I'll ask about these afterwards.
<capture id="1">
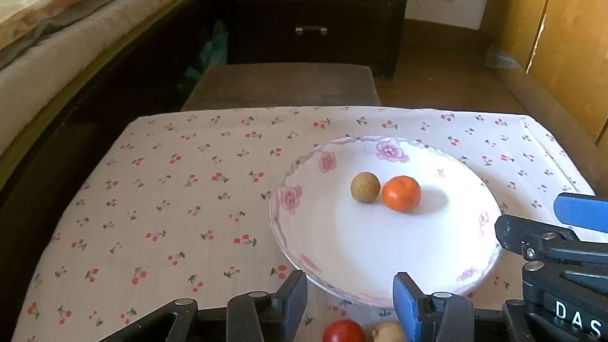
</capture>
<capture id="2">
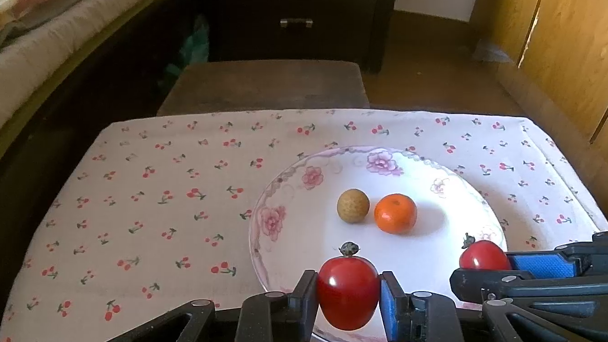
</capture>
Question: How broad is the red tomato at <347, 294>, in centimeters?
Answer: I'd put it at 3.0 centimetres.

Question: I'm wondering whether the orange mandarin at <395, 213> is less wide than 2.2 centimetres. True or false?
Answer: false

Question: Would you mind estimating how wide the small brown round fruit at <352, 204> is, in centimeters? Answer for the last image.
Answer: Somewhere near 2.5 centimetres.

